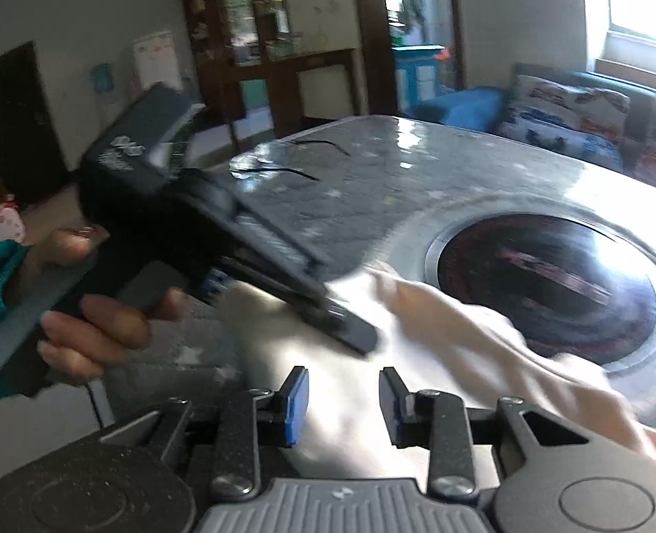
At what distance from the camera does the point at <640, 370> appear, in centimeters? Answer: 18.8 centimeters
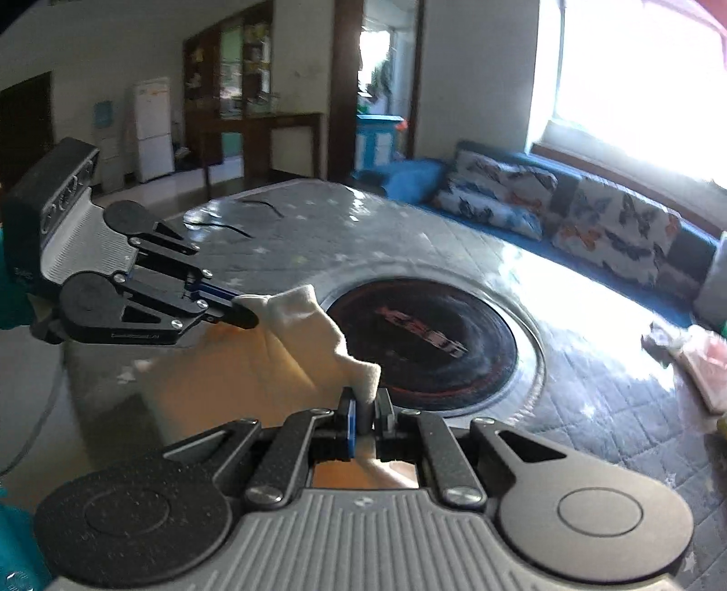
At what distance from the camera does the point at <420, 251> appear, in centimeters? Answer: 53.8 centimeters
